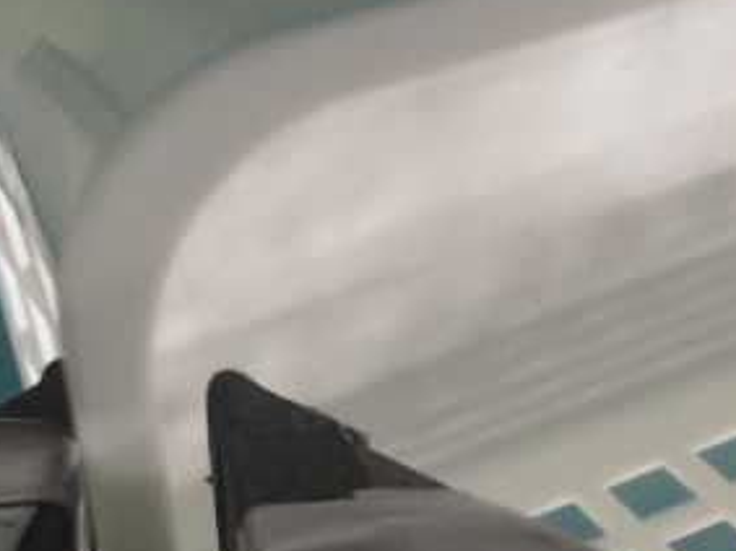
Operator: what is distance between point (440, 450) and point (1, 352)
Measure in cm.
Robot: about 6.8 centimeters
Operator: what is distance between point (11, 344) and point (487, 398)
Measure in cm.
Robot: about 7.3 centimeters
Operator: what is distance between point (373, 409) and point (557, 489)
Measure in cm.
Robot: about 3.1 centimeters
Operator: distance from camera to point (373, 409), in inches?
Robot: about 9.7 inches
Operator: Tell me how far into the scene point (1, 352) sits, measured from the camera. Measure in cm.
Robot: about 23.3 centimeters
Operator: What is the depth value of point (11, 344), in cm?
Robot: about 23.3 centimeters
